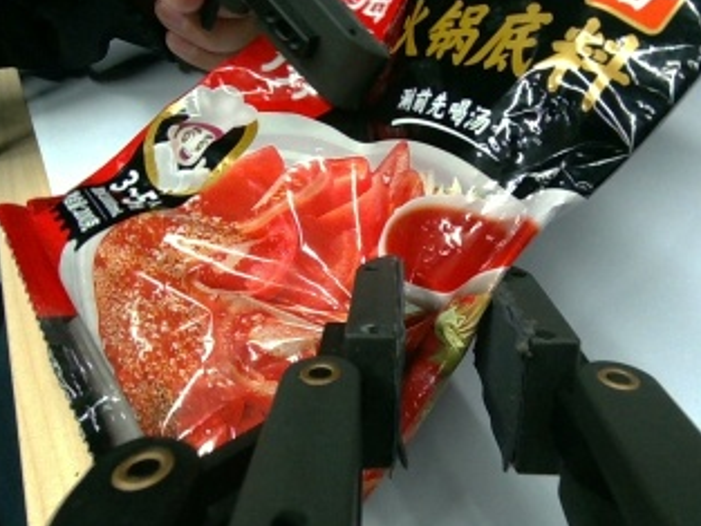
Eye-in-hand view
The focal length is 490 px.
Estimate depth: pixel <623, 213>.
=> 14 cm from the camera.
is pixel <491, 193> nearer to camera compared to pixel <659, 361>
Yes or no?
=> Yes
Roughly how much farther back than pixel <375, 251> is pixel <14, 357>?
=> Close to 9 cm.
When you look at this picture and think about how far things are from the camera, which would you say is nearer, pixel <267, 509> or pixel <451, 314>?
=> Pixel <267, 509> is closer.
